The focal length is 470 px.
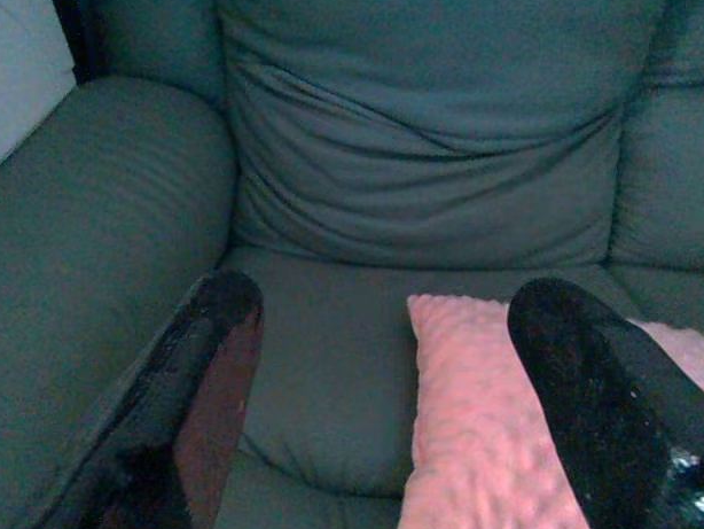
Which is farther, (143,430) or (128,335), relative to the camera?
(128,335)

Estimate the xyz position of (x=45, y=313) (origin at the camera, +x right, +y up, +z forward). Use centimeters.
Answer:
(-20.8, -3.4, 31.9)

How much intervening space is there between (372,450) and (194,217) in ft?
0.928

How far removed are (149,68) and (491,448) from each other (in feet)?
1.794

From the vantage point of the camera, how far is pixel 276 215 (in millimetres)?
553

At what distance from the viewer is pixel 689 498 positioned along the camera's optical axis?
0.055 metres

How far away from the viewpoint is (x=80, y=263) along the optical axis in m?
0.355

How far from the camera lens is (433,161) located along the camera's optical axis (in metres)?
0.520

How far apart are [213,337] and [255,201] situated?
1.652 ft

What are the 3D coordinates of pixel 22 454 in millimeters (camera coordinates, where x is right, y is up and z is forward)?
(-191, -111, 272)

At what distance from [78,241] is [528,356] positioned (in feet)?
1.205

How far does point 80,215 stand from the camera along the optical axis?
380 millimetres

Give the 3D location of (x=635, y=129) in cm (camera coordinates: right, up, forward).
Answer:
(36.7, 17.5, 58.9)

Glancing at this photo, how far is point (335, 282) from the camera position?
543mm

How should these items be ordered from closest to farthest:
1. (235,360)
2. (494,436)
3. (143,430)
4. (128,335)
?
1. (143,430)
2. (235,360)
3. (494,436)
4. (128,335)

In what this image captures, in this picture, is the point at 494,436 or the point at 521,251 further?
the point at 521,251

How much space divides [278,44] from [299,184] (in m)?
0.147

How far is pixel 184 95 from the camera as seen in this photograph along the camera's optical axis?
55.0 cm

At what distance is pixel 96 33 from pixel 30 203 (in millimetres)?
288

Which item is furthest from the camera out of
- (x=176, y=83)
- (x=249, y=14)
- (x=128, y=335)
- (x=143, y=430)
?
(x=176, y=83)

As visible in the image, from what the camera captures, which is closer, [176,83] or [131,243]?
[131,243]

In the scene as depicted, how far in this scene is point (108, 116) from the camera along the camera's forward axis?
18.69 inches

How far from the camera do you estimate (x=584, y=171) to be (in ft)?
1.878
